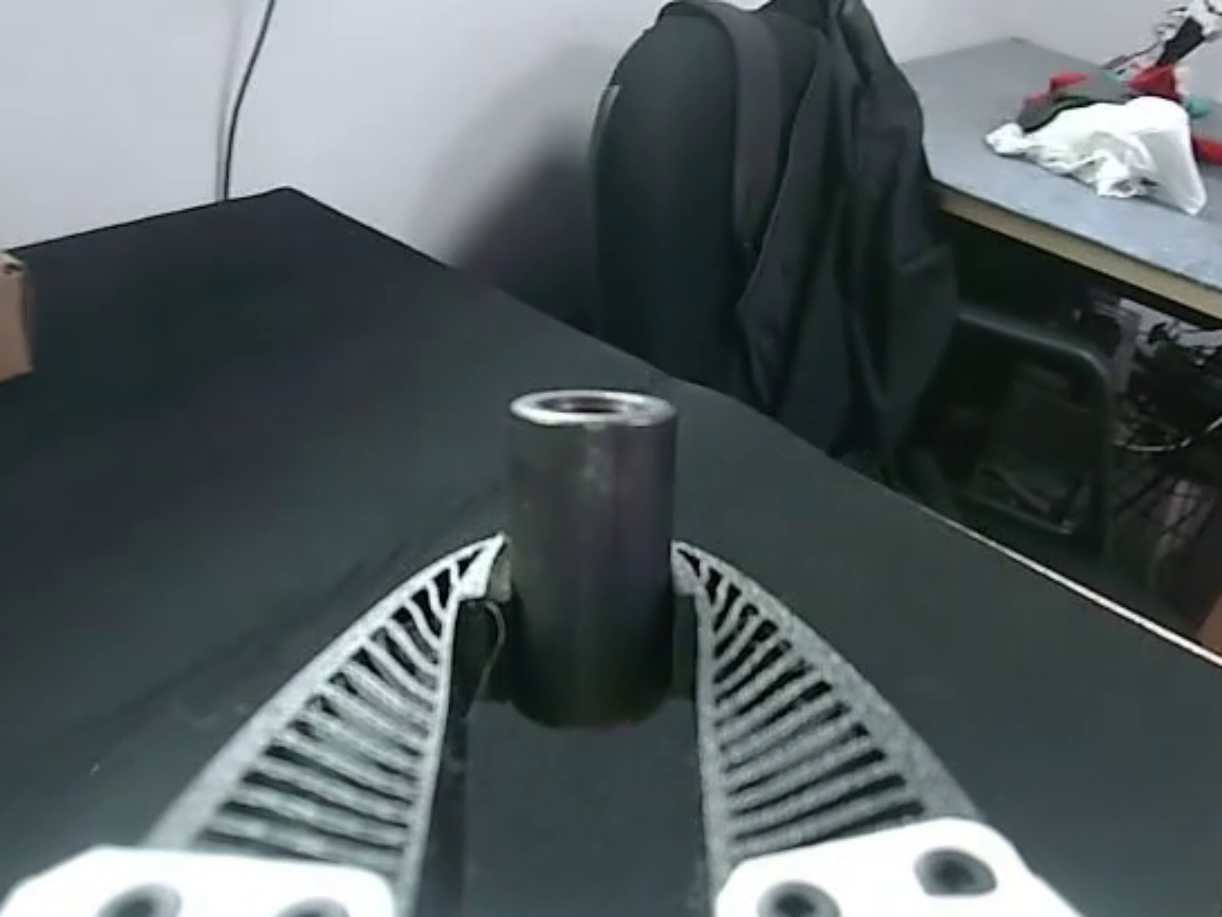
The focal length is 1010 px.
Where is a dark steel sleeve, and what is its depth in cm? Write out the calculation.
Position in the image: (588, 451)
Endpoints: (509, 556), (668, 560)
Size in the image = √((668 - 509)² + (560 - 556)²) = 159 px
Actual size ≈ 1.9 cm
Depth = focal length · actual size / size in the image = 1010 · 1.9 / 159 = 12.1 cm
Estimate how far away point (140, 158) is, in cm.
56.4
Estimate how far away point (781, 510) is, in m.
0.474
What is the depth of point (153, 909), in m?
0.074
